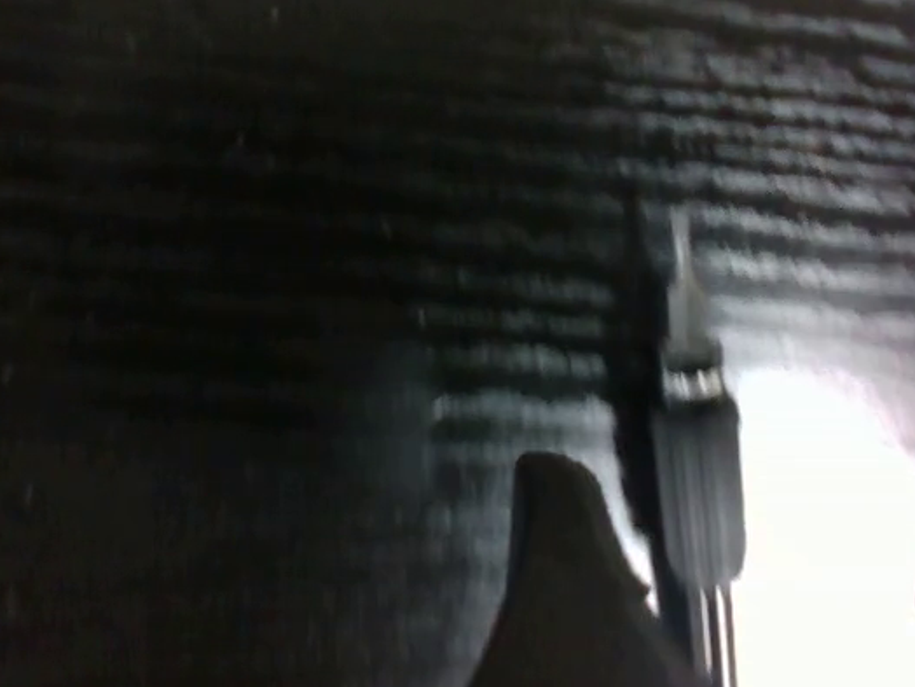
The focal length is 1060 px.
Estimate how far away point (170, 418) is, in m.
0.128
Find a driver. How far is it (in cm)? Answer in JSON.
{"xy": [695, 443], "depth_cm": 13.5}
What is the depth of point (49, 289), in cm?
12.3
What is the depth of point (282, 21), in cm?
12.2
